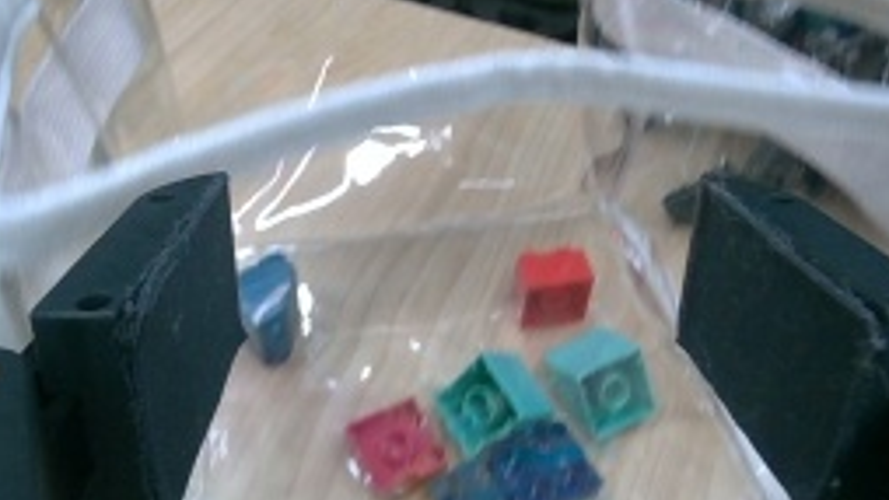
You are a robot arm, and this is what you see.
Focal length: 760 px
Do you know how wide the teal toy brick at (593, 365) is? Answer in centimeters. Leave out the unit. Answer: 3.7
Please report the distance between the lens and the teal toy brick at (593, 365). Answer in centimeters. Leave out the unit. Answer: 30.8
